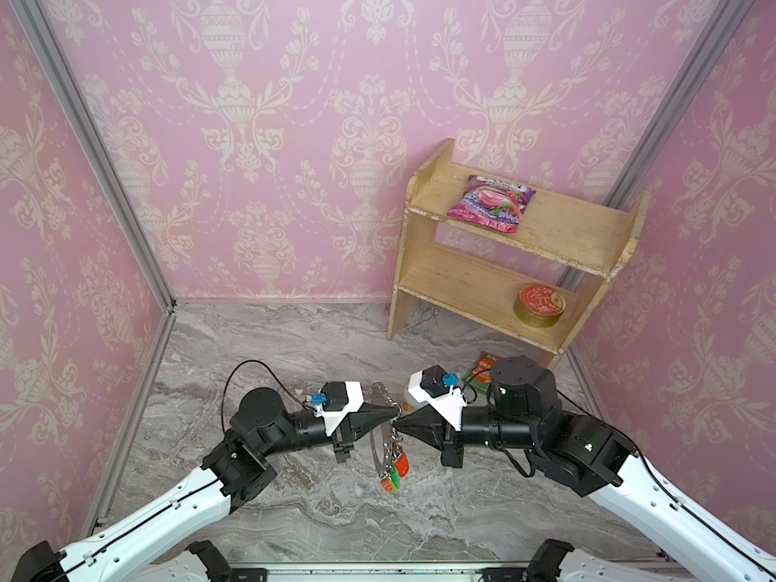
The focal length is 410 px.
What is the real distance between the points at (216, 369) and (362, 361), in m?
0.389
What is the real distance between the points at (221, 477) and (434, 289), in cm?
65.0
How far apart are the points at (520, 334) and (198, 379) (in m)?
0.790
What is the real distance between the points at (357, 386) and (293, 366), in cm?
57.8
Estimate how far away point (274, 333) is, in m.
1.160
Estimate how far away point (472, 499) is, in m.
0.854
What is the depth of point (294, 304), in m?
1.239
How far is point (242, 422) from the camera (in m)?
0.509
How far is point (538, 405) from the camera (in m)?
0.474
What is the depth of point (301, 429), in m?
0.570
